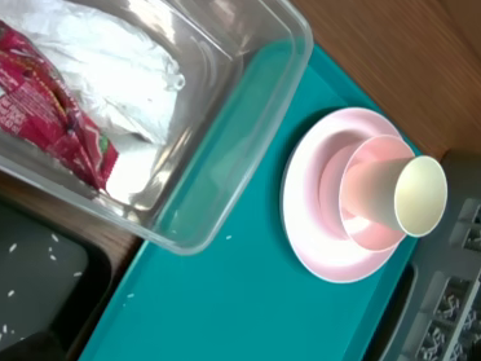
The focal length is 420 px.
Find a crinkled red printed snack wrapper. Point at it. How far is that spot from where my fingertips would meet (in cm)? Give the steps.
Where the fingertips would meet: pixel (263, 354), depth ≈ 9.5 cm
Crinkled red printed snack wrapper: pixel (4, 76), depth ≈ 24.6 cm
Ahead = object depth - fingertip depth = 24.6 - 9.5 = 15.1 cm
Right of the fingertips ≈ -15.4 cm
Down from the fingertips ≈ -11.0 cm
Total distance = sqrt(ahead^2 + right^2 + down^2) = sqrt(15.1^2 + (-15.4)^2 + (-11.0)^2) = 24.2 cm
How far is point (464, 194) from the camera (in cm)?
51.0
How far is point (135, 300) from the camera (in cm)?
35.7
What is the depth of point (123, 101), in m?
0.307
